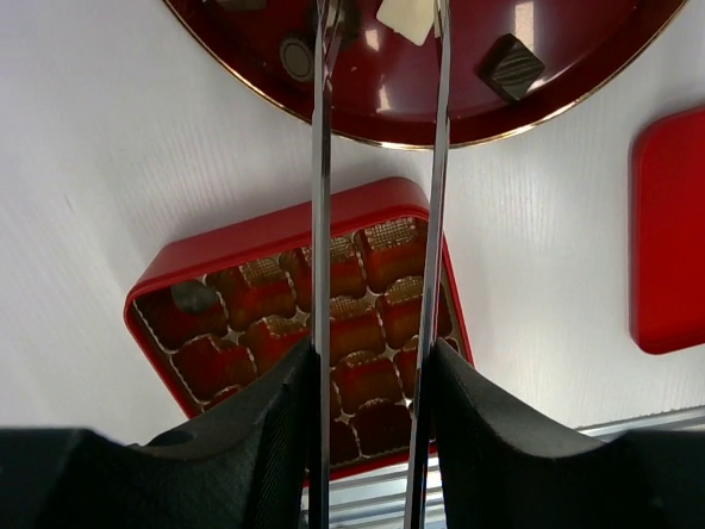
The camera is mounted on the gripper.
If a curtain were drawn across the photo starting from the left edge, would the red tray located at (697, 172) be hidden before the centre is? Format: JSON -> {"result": "no"}
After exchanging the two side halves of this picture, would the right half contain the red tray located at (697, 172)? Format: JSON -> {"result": "no"}
